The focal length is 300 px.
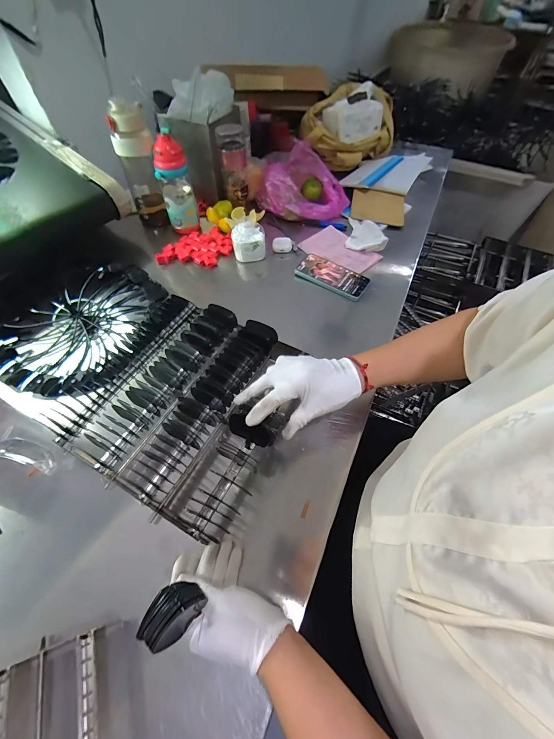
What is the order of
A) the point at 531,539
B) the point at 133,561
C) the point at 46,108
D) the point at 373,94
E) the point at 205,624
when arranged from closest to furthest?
the point at 531,539
the point at 205,624
the point at 133,561
the point at 46,108
the point at 373,94

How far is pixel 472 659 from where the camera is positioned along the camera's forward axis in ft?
0.56

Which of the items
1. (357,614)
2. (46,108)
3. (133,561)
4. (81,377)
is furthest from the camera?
(46,108)

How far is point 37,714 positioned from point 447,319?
2.109 ft

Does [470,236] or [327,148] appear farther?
[470,236]

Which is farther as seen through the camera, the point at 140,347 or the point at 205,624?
the point at 140,347

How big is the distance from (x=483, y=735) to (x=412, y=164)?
114.7 cm

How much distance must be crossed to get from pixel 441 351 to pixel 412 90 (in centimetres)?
135.6

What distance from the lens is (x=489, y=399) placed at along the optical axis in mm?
266

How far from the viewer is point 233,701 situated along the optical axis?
0.32 m

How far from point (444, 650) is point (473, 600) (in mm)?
36

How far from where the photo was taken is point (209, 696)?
0.33 metres

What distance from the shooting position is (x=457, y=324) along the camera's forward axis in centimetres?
39.9

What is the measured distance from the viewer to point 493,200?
1199mm

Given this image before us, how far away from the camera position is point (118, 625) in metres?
0.36

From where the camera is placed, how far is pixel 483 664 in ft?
0.55

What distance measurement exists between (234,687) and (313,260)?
0.72 meters

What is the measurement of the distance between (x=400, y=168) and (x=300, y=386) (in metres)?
0.90

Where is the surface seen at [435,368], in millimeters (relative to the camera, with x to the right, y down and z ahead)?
(216, -1, 413)

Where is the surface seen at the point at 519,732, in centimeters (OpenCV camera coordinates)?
(11.9, 17.7, 14.8)

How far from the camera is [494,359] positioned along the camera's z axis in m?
0.34

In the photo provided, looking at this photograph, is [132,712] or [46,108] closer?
[132,712]

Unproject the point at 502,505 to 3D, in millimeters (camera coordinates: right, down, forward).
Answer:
(159, 96, 214)
